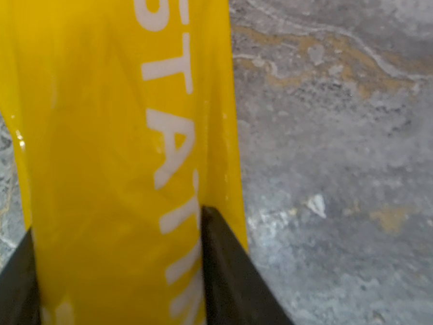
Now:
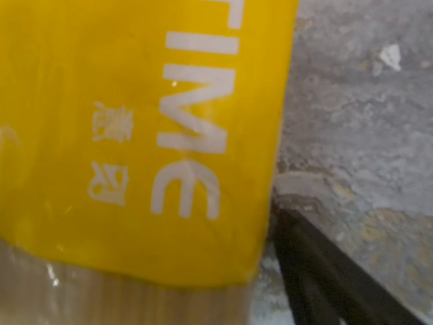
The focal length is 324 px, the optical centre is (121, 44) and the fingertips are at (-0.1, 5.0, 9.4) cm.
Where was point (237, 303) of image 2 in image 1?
out of view
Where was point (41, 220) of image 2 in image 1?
out of view
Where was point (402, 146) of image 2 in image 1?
[334, 287]
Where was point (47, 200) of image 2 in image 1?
out of view
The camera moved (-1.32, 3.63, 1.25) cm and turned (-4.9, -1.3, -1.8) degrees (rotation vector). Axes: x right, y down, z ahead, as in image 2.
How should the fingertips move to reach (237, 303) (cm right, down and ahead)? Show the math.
Match in image 1: out of view, so can't triangulate
Depth ≈ 7.6 cm
Right of the camera ≈ 2.8 cm
Down from the camera ≈ 5.7 cm
From the fingertips = (right, down, depth) − fingertips = (2.8, 5.7, 7.6) − (-0.1, 5.0, 9.4) = (2.9, 0.7, -1.8) cm
Between the fingers? maybe
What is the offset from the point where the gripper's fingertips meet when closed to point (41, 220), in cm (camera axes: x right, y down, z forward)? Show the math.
Match in image 1: out of view, so can't triangulate
Depth ≈ 7.7 cm
Right of the camera ≈ -1.9 cm
Down from the camera ≈ 3.9 cm
From the fingertips = (right, down, depth) − fingertips = (-1.9, 3.9, 7.7) − (-0.1, 5.0, 9.4) = (-1.8, -1.1, -1.7) cm
Between the fingers? no
